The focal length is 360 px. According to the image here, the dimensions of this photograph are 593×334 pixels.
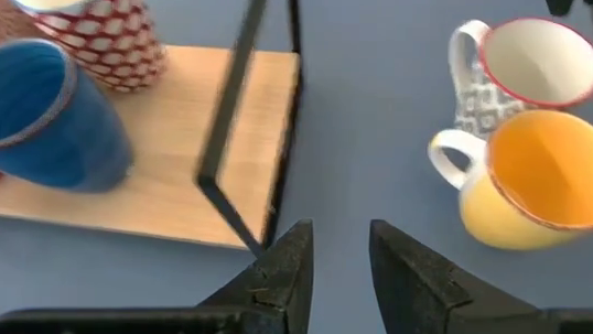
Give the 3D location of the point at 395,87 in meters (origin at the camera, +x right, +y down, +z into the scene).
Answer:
(0.108, -0.086, 0.385)

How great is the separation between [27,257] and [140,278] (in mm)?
115

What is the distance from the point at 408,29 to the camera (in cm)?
42.1

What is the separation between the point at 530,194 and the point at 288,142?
0.724ft

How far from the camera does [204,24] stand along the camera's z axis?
449mm

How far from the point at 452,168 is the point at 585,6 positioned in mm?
318

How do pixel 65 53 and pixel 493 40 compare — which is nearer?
pixel 65 53

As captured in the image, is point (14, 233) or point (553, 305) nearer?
point (553, 305)

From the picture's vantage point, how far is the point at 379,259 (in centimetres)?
9.2

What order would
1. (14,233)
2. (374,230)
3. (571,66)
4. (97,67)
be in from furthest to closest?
(14,233) > (97,67) > (571,66) > (374,230)

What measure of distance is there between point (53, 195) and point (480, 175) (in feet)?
1.122

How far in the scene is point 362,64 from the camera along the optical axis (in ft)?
1.321

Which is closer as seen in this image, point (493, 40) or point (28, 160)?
point (28, 160)

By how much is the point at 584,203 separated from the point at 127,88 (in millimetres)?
384

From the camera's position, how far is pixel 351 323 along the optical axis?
0.288m

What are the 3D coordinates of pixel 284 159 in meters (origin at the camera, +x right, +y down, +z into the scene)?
(-0.011, -0.007, 0.348)

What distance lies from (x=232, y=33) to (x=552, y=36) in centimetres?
33.1

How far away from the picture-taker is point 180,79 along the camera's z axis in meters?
0.355

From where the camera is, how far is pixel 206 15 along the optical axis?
0.455 meters

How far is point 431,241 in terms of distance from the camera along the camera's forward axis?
1.018ft

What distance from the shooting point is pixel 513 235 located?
0.237m

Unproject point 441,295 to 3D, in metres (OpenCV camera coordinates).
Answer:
(0.025, 0.023, 0.061)

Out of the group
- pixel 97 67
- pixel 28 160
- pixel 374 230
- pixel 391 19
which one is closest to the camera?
pixel 374 230
